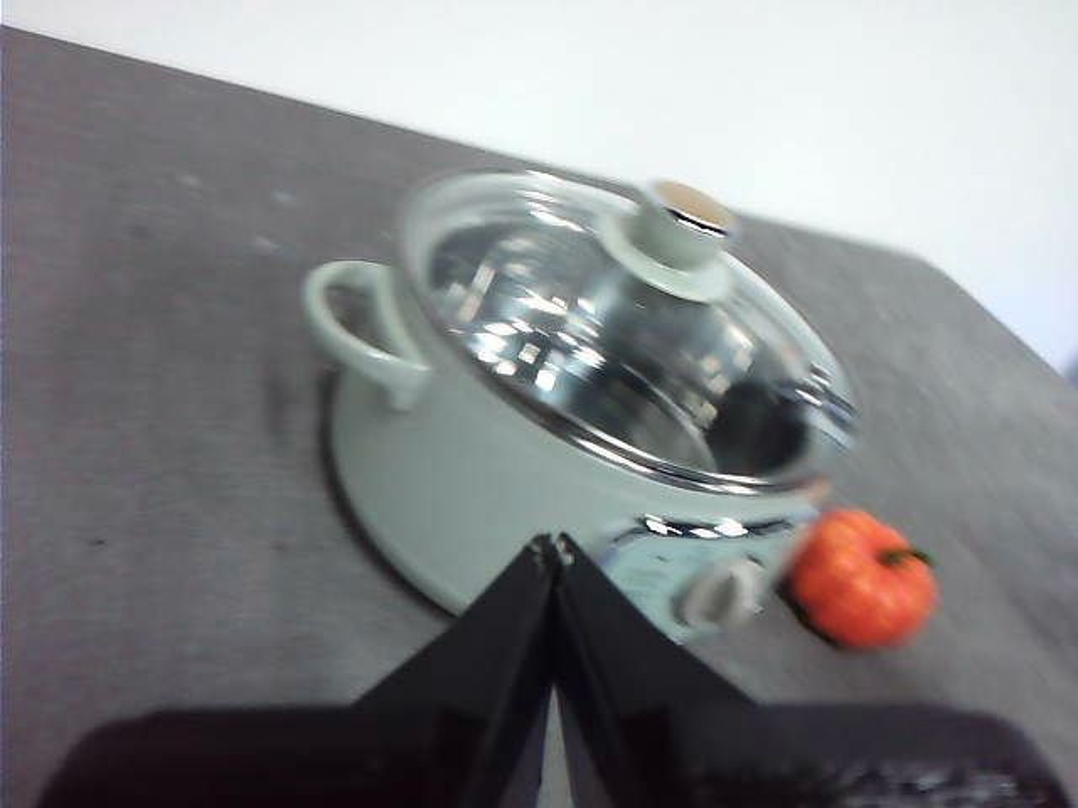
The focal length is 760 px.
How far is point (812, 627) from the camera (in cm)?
45.2
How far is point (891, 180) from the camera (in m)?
1.066
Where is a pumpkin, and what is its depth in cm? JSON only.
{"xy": [861, 579], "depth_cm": 43.2}
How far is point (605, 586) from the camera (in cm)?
10.9
